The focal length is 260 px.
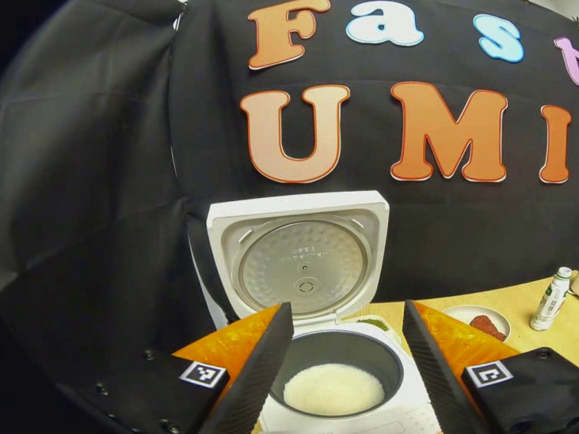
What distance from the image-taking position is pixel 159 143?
0.75 metres

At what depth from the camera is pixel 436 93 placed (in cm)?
50.8

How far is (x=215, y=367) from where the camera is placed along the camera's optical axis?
0.260 feet

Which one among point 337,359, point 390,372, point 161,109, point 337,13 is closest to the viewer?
point 390,372

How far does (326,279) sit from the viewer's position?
36.0 cm

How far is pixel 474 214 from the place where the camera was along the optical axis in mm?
578

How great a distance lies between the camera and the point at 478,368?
0.06 meters

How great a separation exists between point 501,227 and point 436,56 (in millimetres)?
619

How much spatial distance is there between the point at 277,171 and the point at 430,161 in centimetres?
43.6

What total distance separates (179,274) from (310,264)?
2.132 feet

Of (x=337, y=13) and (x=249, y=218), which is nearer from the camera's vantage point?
(x=249, y=218)

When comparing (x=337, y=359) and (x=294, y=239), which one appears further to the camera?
(x=337, y=359)

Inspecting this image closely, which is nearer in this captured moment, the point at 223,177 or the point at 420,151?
the point at 420,151

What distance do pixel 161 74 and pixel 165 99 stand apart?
0.11m

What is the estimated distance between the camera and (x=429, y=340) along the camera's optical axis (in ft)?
0.30

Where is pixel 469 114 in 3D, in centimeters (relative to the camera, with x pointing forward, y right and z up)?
(49.4, 46.3, 31.3)

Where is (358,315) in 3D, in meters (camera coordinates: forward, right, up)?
(0.615, 0.171, -0.304)

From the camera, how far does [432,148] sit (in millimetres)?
556

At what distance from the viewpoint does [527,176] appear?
0.49 m

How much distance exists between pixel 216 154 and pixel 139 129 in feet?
0.95

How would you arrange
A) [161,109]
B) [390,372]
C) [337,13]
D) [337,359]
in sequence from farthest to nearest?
[161,109], [337,13], [337,359], [390,372]

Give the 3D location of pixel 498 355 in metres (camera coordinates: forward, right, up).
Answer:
(0.062, 0.080, -0.069)

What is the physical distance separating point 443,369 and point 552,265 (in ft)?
3.25
